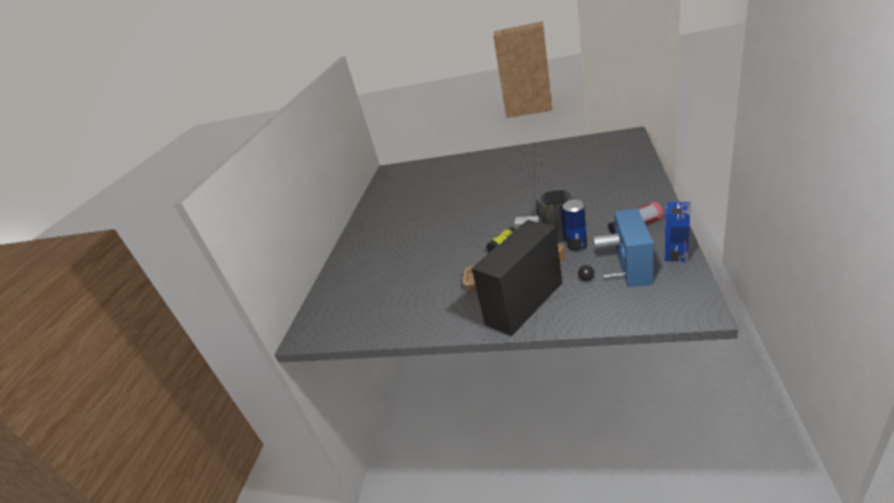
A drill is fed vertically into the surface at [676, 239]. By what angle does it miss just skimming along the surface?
0°

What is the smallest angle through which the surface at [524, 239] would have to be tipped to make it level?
0°

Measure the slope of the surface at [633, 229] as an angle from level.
0°

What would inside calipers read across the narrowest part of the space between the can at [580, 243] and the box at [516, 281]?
12.2 centimeters

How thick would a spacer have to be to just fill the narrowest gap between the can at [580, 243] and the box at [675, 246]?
19.2 centimeters

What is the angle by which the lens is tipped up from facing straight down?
57°

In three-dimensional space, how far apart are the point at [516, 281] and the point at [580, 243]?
31.6 centimeters

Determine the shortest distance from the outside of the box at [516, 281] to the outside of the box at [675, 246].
25.2 centimeters

